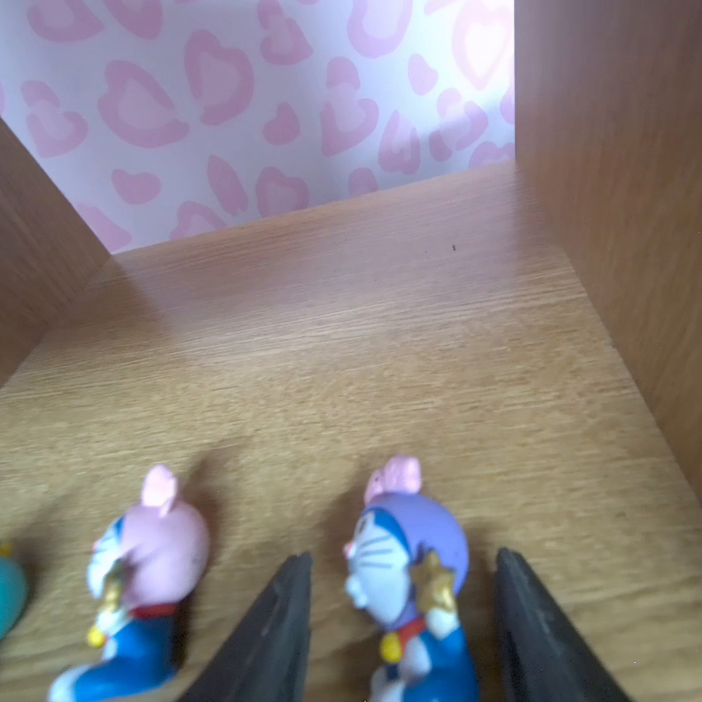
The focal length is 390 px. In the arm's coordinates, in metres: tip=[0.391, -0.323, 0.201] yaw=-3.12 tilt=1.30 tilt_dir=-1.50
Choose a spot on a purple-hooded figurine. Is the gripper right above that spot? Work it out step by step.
Purple-hooded figurine: pixel (409, 565)
Where the gripper would land: (402, 572)
Gap right in the image ≈ 0.004 m
Gap up in the image ≈ -0.004 m
Image right, in the arm's axes = (cos(yaw), sin(yaw)) = (cos(-3.12), sin(-3.12)) = (-1.000, -0.022)
Image up, in the arm's axes = (-sin(yaw), cos(yaw)) = (0.022, -1.000)
Move = gap right × image right + gap up × image up = 0.004 × (-1.000, -0.022) + (-0.004) × (0.022, -1.000) = (-0.004, 0.004) m
Target = tip + move = (0.391, -0.323) + (-0.004, 0.004) = (0.387, -0.319) m
Length of the move = √((-0.004)² + 0.004²) = 0.006 m
Lined up (within 0.02 m)? 0.006 < 0.02, so yes
